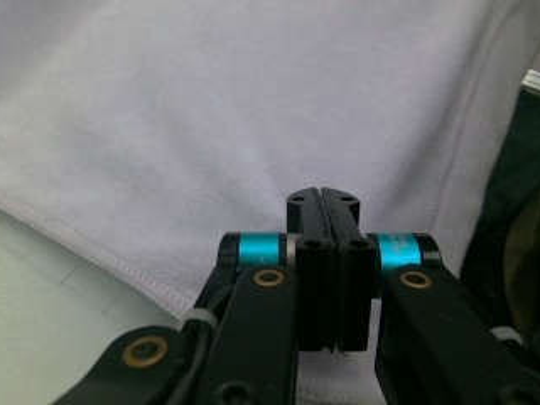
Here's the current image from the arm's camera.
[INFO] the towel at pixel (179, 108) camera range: 7.5 inches
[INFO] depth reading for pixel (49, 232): 6.3 inches
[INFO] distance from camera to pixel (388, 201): 6.5 inches
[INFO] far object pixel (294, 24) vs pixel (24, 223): pixel (294, 24)
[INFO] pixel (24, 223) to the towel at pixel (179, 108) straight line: 3.5 inches
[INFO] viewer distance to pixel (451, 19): 7.7 inches
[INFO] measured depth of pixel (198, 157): 7.0 inches
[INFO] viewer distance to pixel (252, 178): 6.8 inches
